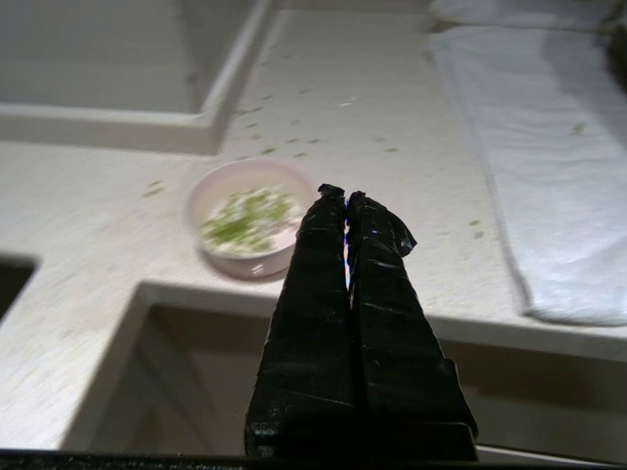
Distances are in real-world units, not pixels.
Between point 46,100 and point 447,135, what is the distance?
456 millimetres

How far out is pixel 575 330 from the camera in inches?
13.40

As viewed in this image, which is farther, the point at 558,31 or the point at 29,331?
the point at 558,31

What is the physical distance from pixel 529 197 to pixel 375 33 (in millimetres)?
378

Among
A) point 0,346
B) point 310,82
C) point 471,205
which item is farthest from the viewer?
point 310,82

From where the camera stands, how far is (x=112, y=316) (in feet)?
1.137

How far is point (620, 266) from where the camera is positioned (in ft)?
1.213

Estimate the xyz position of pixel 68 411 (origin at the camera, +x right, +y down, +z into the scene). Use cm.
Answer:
(-17.6, 12.7, 29.7)

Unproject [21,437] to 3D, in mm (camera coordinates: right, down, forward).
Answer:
(-202, 140, 284)

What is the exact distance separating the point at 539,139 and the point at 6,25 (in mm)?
575

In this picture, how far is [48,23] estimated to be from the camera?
40.0 cm

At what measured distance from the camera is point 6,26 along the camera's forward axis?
40.8 centimetres

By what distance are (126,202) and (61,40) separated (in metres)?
0.168

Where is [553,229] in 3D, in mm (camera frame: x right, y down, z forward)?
(225, -5, 402)

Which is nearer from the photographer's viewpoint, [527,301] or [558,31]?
[527,301]

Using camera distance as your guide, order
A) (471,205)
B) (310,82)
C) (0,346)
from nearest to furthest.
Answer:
(0,346)
(471,205)
(310,82)

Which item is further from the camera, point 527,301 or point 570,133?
point 570,133

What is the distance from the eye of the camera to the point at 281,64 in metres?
0.604

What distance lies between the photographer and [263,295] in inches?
14.03

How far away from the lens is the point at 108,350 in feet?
1.091

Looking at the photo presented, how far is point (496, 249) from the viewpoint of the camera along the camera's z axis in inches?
15.41

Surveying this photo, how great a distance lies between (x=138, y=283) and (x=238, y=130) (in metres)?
0.229

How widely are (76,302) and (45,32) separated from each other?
0.267 m
